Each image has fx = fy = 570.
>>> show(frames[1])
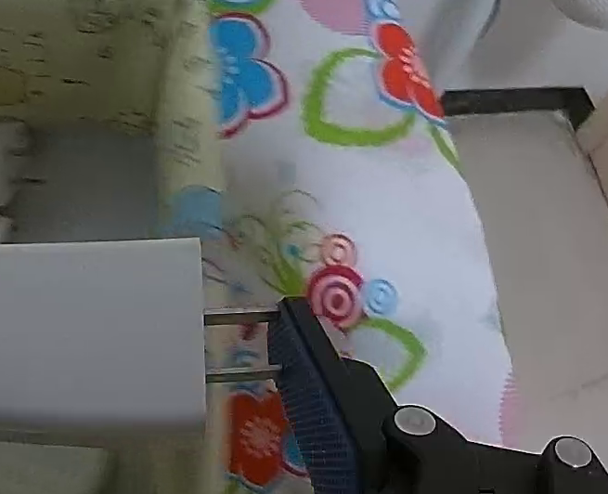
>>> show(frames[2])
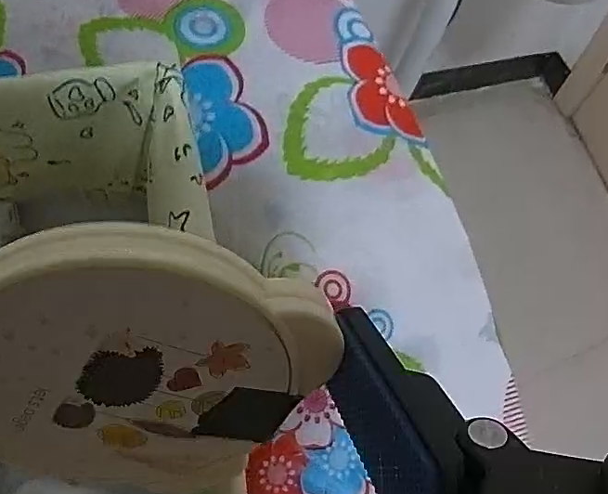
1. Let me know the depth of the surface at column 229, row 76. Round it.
Around 0.31 m.
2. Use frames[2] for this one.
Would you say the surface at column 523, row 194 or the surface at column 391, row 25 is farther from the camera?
The surface at column 523, row 194.
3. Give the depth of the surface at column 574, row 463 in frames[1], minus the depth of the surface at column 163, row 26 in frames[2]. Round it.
-0.24 m.
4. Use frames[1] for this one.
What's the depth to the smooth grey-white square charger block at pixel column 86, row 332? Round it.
Around 0.10 m.
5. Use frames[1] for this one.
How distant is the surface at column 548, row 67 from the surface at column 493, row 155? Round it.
Around 0.24 m.
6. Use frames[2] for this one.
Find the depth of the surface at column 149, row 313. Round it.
Around 0.10 m.
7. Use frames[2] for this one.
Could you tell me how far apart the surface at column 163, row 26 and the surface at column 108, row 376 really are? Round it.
Around 0.27 m.
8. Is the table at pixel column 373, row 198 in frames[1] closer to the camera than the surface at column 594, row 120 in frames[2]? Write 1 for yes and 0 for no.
1
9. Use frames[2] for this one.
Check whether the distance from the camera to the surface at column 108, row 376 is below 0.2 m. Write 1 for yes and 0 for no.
1
